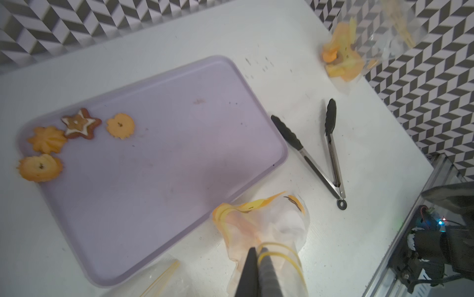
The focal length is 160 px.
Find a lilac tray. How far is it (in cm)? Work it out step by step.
Location: (167, 154)
Opposite edges: (120, 88), (195, 227)
Size in pixels = √((195 − 120)² + (227 − 88)²) = 158 px
Physical size ≈ 28.7 cm
Depth = focal length × physical size / size in pixels = 160 × 28.7 / 158 = 29.1 cm
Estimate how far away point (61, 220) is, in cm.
24.8
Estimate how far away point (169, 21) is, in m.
0.392
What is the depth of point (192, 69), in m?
0.373
